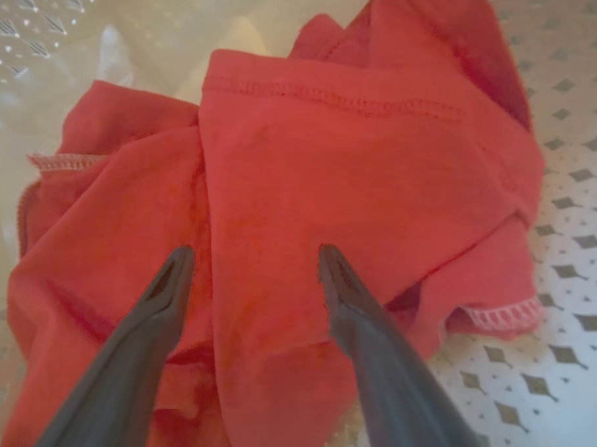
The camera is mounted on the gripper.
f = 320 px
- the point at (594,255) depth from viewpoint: 11.8 cm
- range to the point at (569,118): 12.7 cm
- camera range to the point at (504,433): 10.9 cm
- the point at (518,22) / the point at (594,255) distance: 8.7 cm
